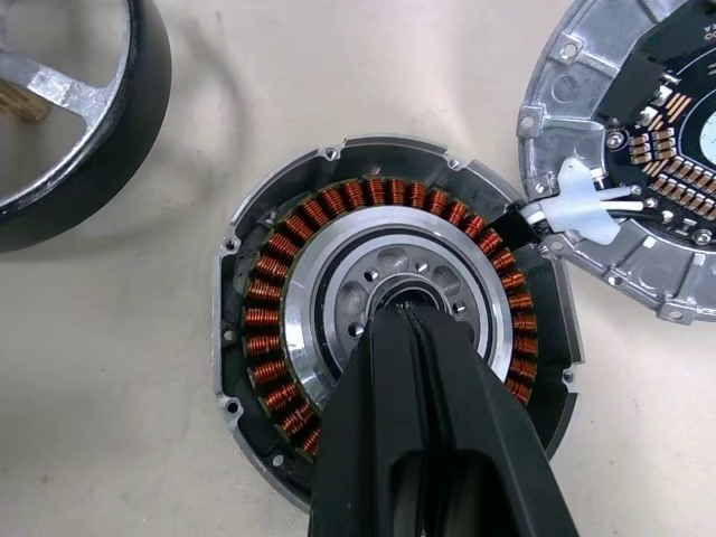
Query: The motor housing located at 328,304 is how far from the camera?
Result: Approx. 9.7 cm
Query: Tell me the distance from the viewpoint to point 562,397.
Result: Approx. 10.3 cm
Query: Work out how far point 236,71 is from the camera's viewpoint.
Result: Approx. 13.3 cm
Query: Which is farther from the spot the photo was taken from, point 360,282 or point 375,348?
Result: Point 360,282
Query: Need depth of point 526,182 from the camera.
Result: Approx. 11.0 cm
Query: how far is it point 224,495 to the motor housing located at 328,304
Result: Approx. 5.2 cm
